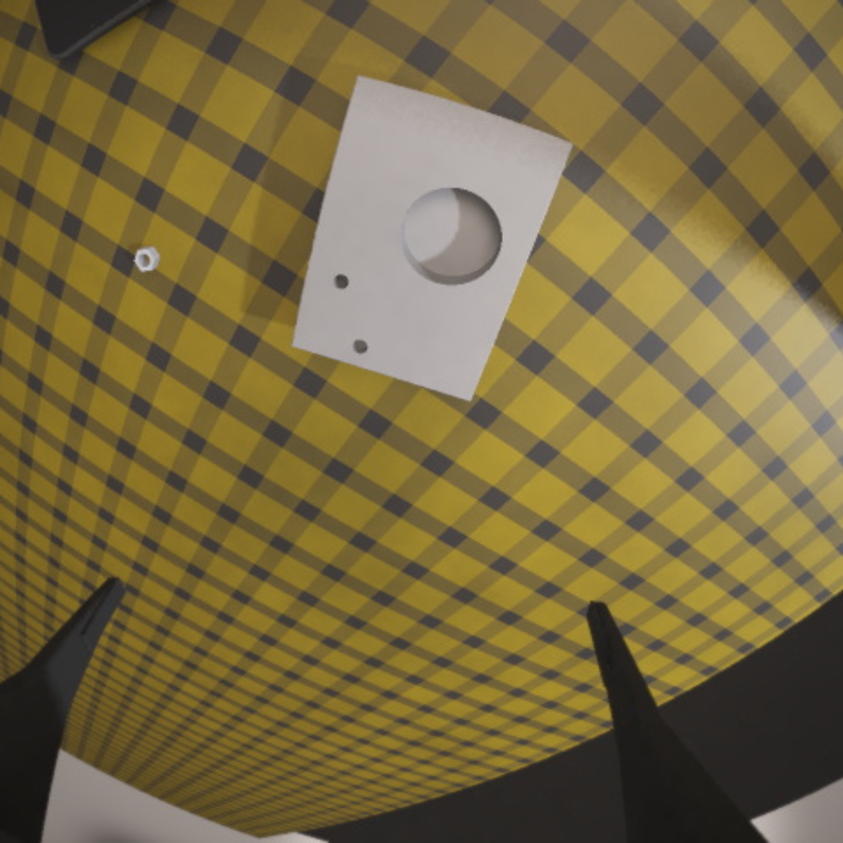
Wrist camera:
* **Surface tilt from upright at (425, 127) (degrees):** 90 degrees
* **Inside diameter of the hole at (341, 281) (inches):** 0.2 inches
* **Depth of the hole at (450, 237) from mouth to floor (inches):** 0.4 inches
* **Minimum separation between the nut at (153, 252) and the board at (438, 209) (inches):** 2.9 inches
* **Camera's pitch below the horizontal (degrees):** 57 degrees
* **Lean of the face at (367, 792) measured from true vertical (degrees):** 90 degrees
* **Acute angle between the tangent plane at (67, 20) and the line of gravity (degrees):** 90 degrees
